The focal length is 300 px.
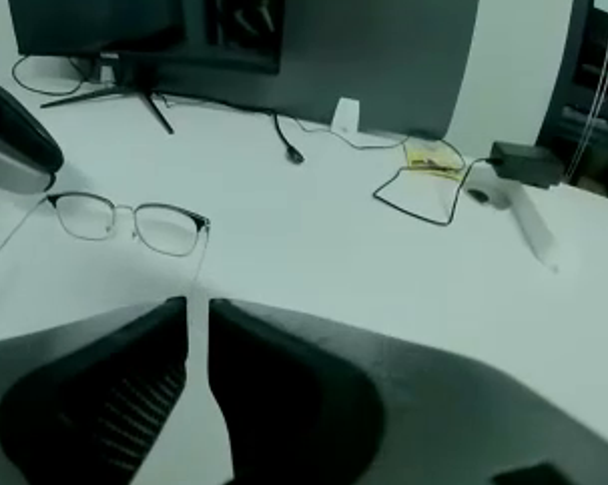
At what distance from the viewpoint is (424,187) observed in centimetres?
41.6

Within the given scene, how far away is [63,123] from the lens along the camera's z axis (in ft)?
1.274

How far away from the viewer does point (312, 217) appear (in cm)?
32.9

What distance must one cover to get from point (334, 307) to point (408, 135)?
37.0 cm

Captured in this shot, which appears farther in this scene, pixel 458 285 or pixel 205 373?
pixel 458 285

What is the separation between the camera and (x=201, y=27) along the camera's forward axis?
351 mm

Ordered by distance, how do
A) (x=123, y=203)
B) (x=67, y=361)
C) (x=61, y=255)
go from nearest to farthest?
(x=67, y=361), (x=61, y=255), (x=123, y=203)

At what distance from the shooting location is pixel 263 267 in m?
0.265

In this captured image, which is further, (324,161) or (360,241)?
(324,161)

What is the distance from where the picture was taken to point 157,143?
0.389m

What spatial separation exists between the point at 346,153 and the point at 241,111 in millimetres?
224

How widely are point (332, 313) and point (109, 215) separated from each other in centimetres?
22.6

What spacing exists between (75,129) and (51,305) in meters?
0.363

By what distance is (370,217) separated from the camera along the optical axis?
346mm

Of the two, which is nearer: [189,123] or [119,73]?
[189,123]

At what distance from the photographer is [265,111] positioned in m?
0.528

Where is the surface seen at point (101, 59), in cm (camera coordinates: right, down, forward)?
(-35.9, -32.7, 39.8)

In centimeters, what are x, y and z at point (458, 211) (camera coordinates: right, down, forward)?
(19.0, -3.0, 38.6)

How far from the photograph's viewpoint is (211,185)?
337 millimetres

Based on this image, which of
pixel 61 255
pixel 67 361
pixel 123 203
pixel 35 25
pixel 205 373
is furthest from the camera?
pixel 35 25

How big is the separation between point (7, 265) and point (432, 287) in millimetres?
370

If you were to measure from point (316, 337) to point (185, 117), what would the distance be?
1.647 ft

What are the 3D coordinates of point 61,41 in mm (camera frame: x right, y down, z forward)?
(-460, -381, 372)
